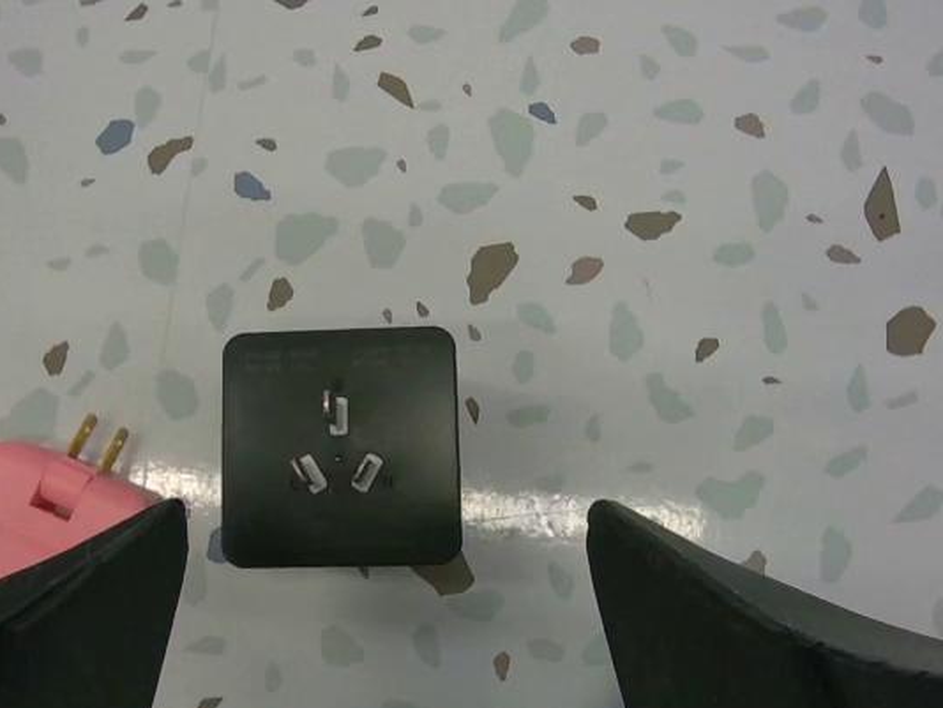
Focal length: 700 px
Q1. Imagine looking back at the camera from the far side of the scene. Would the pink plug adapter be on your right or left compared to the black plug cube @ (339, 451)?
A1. right

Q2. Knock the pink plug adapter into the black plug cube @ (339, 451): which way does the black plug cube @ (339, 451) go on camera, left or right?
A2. right

